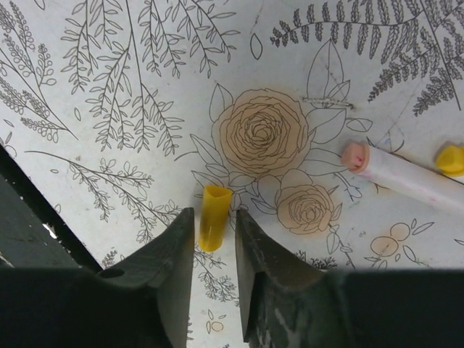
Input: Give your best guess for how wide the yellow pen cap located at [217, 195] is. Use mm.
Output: 12 millimeters
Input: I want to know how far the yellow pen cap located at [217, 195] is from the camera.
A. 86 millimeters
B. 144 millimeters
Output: B. 144 millimeters
